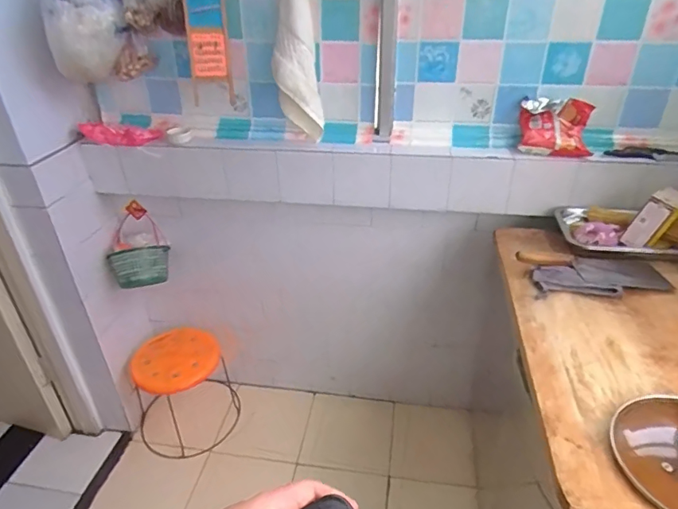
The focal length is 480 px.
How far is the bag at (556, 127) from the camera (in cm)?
116.5
